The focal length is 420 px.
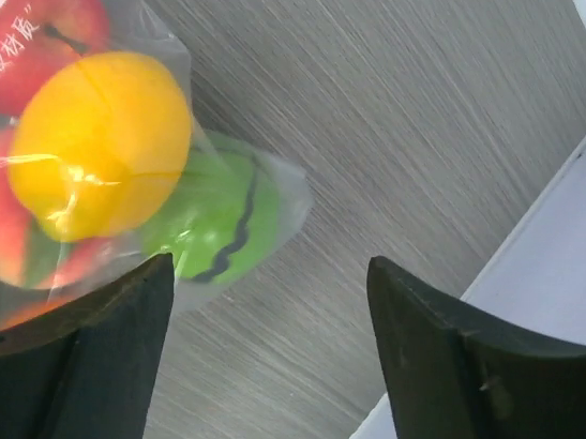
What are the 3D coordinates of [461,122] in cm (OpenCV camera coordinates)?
(14.2, -8.2, 36.0)

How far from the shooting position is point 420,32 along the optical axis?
1.069ft

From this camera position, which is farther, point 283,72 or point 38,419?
point 283,72

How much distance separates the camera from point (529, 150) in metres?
0.399

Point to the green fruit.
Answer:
[219, 220]

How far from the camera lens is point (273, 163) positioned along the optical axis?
299mm

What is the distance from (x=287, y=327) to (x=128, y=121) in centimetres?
22.3

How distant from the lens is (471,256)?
397 mm

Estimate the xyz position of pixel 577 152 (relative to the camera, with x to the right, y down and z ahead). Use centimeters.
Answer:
(29.0, -6.8, 43.5)

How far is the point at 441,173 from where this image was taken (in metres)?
0.363

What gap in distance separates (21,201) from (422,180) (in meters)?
0.293

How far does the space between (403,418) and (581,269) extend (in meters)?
0.377

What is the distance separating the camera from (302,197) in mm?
313

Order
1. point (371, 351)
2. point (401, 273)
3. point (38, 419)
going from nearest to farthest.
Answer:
point (38, 419), point (401, 273), point (371, 351)

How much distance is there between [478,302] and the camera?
1.375 feet

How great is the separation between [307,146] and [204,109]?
8.0 cm

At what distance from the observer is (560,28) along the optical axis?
385mm
